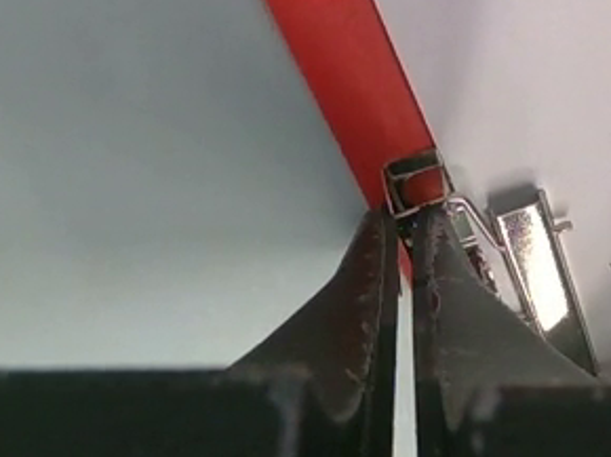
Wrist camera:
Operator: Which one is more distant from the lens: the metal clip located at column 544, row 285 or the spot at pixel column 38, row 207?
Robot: The metal clip located at column 544, row 285.
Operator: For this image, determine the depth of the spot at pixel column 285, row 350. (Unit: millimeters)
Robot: ~89 mm.
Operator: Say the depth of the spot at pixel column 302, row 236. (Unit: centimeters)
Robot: ~15.2 cm.
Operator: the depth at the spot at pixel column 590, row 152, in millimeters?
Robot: ~149 mm.
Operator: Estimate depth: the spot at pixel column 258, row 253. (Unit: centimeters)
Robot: ~15.3 cm.
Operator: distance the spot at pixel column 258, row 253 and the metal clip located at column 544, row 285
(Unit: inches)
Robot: ~2.3 in.
